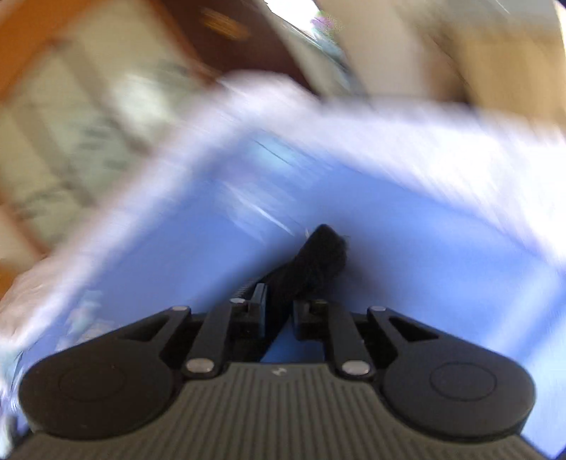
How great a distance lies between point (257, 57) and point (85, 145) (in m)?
1.592

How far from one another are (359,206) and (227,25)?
230.5cm

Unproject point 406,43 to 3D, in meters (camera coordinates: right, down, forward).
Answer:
(0.676, -0.986, 1.047)

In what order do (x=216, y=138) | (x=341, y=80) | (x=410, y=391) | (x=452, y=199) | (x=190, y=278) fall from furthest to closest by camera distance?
(x=341, y=80) > (x=216, y=138) > (x=190, y=278) > (x=452, y=199) > (x=410, y=391)

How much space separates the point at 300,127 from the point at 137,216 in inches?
19.84

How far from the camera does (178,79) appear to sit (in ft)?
5.503

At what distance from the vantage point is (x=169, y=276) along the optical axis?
38.9cm

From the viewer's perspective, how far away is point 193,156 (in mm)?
681

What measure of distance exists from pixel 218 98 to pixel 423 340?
794mm

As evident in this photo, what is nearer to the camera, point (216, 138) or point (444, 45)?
point (216, 138)

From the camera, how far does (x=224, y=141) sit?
0.693 m

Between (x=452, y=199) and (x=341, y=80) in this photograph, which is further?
(x=341, y=80)

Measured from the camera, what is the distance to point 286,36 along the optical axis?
1.956 metres

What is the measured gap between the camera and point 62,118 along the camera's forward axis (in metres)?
1.416

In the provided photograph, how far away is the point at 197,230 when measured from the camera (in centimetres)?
45.4

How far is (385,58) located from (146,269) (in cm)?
163.7

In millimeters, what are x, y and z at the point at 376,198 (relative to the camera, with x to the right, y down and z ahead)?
(99, -31, 259)

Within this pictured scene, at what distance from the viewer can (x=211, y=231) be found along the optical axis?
419mm

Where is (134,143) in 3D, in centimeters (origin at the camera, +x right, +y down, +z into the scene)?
(-109.5, -65.1, 175.1)

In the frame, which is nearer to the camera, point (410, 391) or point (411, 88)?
point (410, 391)

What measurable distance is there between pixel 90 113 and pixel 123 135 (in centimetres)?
35.4

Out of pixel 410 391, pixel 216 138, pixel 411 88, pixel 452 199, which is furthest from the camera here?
pixel 411 88

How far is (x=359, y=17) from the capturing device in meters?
1.147
